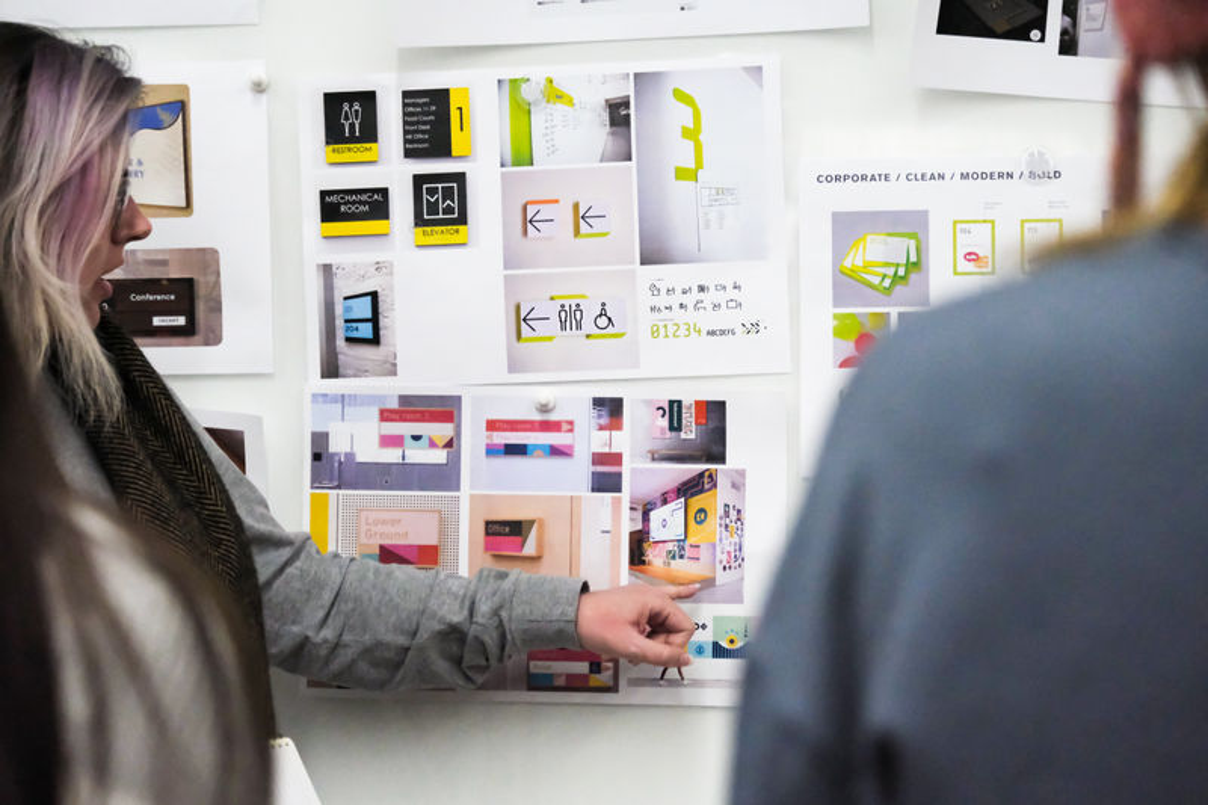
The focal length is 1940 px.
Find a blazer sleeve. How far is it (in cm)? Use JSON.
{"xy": [391, 607], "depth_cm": 184.5}
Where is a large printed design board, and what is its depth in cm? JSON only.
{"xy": [545, 224], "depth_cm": 192.1}
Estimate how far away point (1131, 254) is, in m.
1.085
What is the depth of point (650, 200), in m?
1.912
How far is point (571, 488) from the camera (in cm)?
192.2
